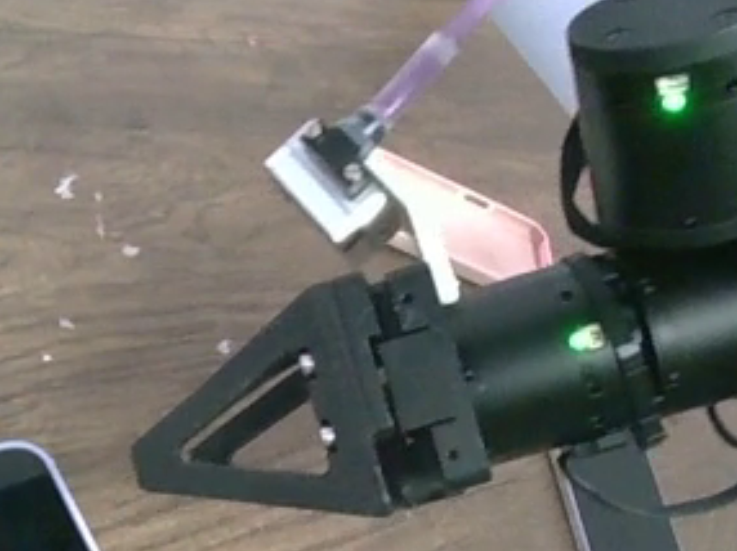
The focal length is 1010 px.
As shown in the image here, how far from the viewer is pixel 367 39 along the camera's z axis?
0.77m

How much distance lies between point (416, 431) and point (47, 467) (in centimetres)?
16.9

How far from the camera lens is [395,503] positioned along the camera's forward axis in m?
0.28

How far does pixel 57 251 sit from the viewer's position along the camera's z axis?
46.7 cm

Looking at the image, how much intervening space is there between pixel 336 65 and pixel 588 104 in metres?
0.46

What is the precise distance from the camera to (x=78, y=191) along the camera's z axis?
0.50 meters

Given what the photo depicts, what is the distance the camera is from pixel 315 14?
2.481ft

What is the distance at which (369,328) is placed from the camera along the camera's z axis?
0.910 feet

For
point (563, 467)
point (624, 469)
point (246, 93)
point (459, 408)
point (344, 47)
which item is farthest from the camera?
point (344, 47)

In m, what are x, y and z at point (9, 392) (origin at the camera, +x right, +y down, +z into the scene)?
(-0.145, 0.047, 0.400)

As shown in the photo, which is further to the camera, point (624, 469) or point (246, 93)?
point (246, 93)

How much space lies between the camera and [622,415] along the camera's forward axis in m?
0.30

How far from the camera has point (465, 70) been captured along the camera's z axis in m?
0.82

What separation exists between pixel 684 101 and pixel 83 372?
27.4 centimetres

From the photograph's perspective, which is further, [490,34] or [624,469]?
[490,34]

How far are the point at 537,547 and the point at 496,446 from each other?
222mm

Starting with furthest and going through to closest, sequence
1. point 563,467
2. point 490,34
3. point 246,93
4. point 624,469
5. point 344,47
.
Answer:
point 490,34 → point 344,47 → point 246,93 → point 624,469 → point 563,467

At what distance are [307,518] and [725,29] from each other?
27.1 cm

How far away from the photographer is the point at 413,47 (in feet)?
2.63

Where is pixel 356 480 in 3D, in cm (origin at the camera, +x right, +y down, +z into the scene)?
(-0.3, 5.5, 26.7)

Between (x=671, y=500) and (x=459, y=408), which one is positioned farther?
(x=671, y=500)

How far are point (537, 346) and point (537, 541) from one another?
0.24 meters

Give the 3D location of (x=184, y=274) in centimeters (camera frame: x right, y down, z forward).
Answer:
(-9.1, 0.0, 50.0)
